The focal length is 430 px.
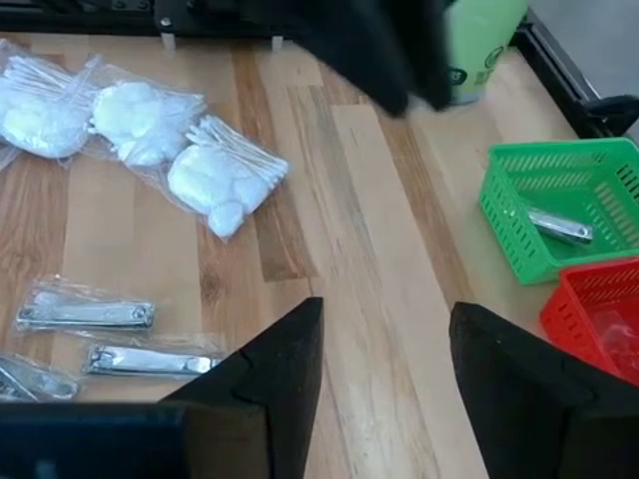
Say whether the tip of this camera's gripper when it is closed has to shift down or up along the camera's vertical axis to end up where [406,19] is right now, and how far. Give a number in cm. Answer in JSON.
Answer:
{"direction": "up", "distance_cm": 11.4}

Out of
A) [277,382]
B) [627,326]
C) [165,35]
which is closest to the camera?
[277,382]

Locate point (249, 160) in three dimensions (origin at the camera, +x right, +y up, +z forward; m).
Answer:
(-0.054, 0.062, 0.345)

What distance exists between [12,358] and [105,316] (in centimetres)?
5.3

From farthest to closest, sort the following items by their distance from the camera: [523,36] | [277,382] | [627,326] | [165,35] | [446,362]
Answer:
[523,36] → [165,35] → [627,326] → [446,362] → [277,382]

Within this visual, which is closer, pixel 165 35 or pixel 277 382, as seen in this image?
pixel 277 382

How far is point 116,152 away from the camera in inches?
13.93

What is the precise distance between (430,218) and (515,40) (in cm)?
32.9

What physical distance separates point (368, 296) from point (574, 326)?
141mm

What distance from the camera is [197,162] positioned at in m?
0.329

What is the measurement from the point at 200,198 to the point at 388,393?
19.0cm

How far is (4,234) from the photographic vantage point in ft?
1.002

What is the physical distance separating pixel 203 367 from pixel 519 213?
0.809ft

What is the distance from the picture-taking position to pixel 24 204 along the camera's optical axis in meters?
0.320

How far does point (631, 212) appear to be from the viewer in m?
0.366

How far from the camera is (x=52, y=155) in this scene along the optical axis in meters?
0.334

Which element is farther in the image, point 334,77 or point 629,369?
point 334,77

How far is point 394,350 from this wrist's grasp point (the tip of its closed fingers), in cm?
20.0

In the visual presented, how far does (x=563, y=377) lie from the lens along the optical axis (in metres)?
0.064

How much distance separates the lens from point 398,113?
0.166 m

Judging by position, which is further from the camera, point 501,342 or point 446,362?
point 446,362

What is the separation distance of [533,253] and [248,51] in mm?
340

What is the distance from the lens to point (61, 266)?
0.298m

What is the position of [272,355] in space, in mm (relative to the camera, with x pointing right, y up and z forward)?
(-8, -20, 73)

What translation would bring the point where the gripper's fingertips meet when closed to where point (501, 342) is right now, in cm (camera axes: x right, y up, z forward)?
(1.6, 0.0, -3.1)

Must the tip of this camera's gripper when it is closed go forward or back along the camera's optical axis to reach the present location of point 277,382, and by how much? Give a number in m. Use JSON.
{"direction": "back", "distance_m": 0.043}

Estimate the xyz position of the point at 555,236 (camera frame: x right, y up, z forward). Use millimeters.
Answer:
(207, 3, 365)
